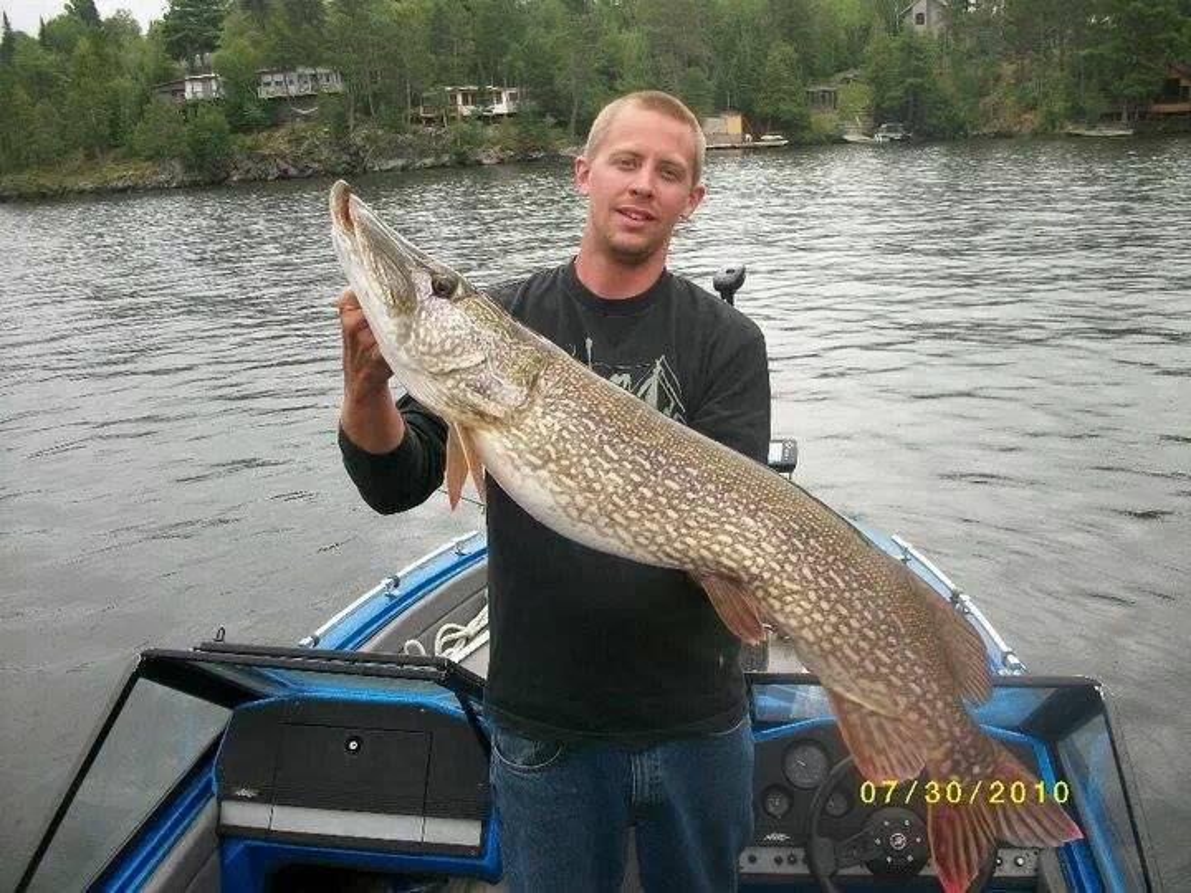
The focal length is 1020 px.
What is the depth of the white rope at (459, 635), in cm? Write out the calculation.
Opposite edges: (433, 650), (488, 624)
Physical size ≈ 29.2 cm
Size in pixels = √((488 − 433)² + (650 − 624)²) = 61 px
Distance from the camera = focal length × physical size / size in pixels = 1020 × 29.2 / 61 = 488.3 cm
